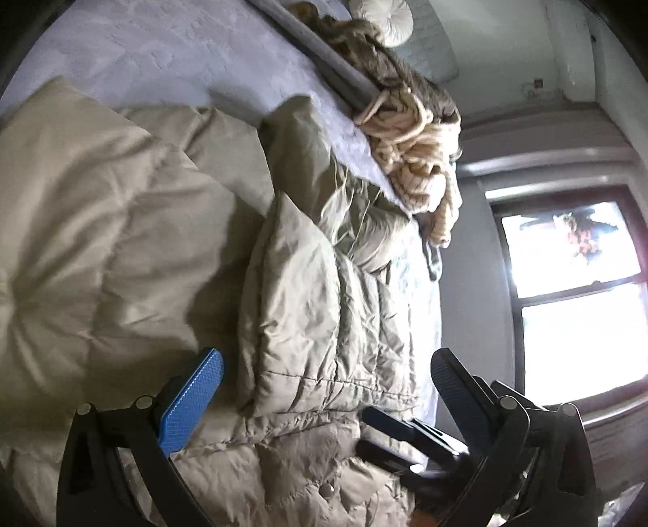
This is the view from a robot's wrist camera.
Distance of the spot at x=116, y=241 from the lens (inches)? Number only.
3.4
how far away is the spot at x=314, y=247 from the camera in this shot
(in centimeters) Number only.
17.5
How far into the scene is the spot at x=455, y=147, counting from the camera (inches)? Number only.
23.8
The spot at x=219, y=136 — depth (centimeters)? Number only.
13.3
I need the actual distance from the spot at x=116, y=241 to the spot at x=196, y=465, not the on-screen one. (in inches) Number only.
4.9
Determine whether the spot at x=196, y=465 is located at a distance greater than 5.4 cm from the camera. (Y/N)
Y
